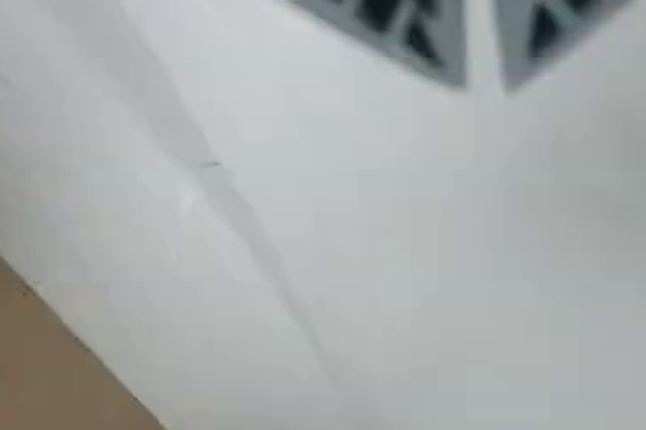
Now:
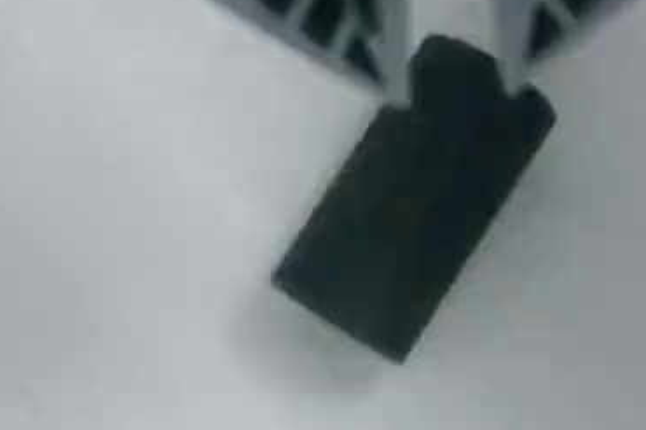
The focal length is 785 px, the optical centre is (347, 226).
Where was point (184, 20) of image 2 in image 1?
[43, 147]
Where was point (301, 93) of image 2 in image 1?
[116, 206]
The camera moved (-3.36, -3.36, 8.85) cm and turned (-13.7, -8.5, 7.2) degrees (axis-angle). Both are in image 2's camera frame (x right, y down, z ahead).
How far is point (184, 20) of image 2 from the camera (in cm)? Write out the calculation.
Match in image 1: (43, 147)
Lens distortion: small
With the camera's turn undone = (43, 147) rotated by (13.7, 8.5, -7.2) degrees = (141, -10)
Disparity in x = 141 - 184 = -43 px
Pixels from centre = 141 - 347 = -206 px
Depth = (focal length * move right - pixels from centre * move ahead) / disparity = (785 * (-3.36) - (-206) * 8.85) / (-43) = (-2637.6 - (-1823.1)) / (-43) = -814.5 / (-43) = 18.9 cm
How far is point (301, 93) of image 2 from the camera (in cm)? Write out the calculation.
Match in image 1: (116, 206)
Lens distortion: small
With the camera's turn undone = (116, 206) rotated by (13.7, 8.5, -7.2) degrees = (221, 40)
Disparity in x = 221 - 301 = -80 px
Pixels from centre = 221 - 347 = -126 px
Depth = (focal length * move right - pixels from centre * move ahead) / disparity = (785 * (-3.36) - (-126) * 8.85) / (-80) = (-2637.6 - (-1115.1)) / (-80) = -1522.5 / (-80) = 19.0 cm
